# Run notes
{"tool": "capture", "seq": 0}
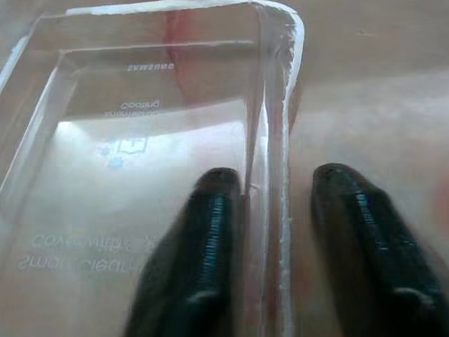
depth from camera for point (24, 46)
166 millimeters or so.
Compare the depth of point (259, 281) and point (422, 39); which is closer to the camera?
Point (259, 281) is nearer the lens.
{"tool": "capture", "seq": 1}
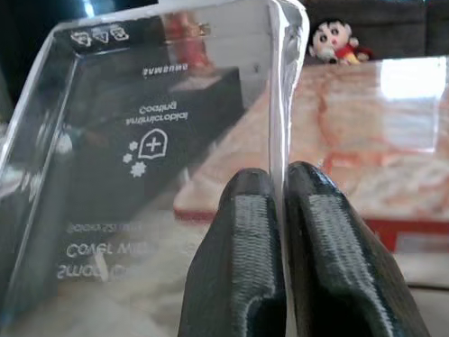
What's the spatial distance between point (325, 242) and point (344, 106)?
About 660 millimeters apart.
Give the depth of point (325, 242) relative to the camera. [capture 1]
62 millimeters, roughly.
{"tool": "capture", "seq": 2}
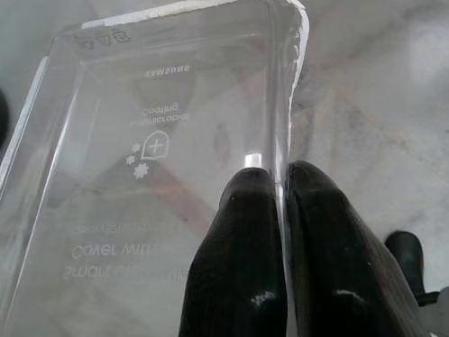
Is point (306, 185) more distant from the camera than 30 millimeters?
yep
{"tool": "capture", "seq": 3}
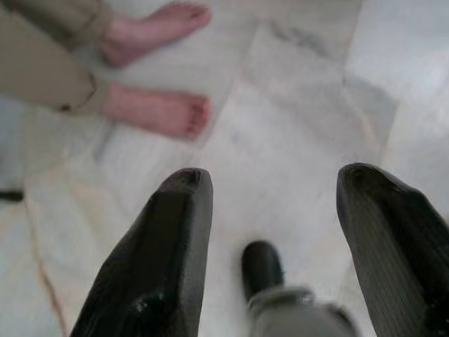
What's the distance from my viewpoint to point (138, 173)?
711 millimeters or so.
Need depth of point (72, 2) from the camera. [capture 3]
Approximately 599 millimeters.
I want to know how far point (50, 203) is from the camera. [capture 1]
131 millimeters.
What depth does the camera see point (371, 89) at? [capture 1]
Somewhere near 771 millimeters.
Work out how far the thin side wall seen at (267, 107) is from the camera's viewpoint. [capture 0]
It's roughly 124 millimeters from the lens.
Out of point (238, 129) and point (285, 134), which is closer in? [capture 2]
Pretty sure it's point (285, 134).
